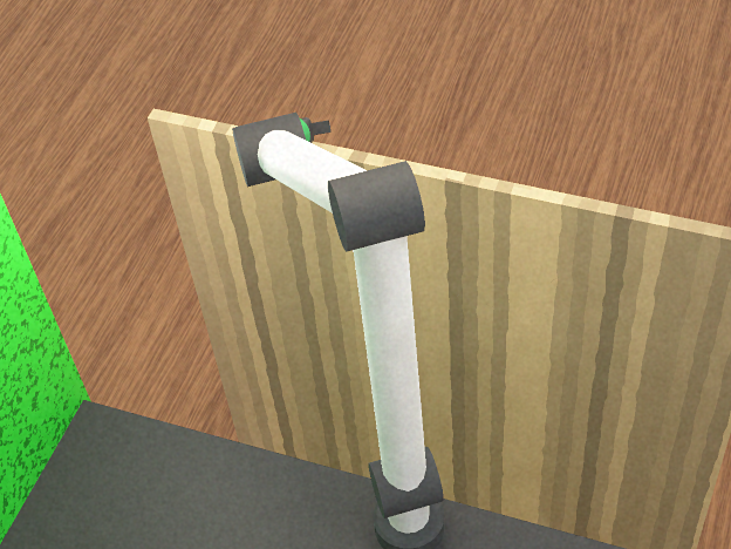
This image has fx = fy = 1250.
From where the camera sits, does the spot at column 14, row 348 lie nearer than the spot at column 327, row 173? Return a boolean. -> False
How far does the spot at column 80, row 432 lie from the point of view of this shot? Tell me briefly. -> Approximately 1.66 meters.
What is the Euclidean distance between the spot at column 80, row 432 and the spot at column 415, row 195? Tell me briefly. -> I'd say 0.77 meters.
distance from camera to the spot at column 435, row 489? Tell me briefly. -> It's 1.42 meters away.
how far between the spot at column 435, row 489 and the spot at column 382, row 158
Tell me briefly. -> About 0.46 meters apart.
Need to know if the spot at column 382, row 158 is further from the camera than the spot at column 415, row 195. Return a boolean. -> True
